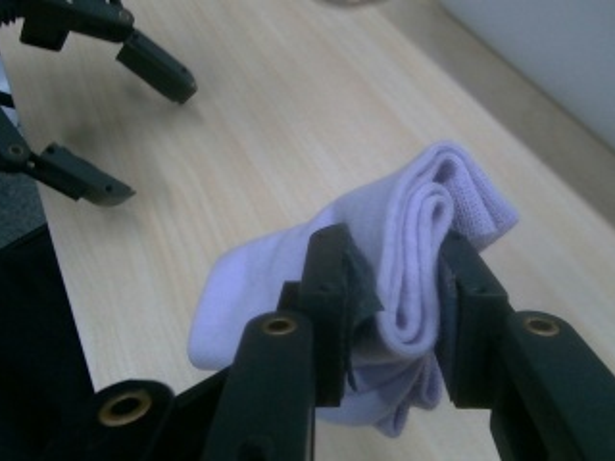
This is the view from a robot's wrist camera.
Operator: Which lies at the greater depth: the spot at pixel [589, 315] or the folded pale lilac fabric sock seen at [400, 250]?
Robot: Probably the spot at pixel [589, 315].
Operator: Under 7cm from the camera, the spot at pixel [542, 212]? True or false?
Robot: False.
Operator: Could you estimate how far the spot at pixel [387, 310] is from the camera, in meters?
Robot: About 0.077m from the camera.
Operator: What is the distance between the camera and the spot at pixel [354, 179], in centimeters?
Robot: Looks like 20.9cm.
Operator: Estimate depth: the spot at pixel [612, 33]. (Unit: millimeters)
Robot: Around 152mm.
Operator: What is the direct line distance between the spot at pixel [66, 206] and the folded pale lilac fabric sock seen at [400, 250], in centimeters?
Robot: They're about 21.3cm apart.
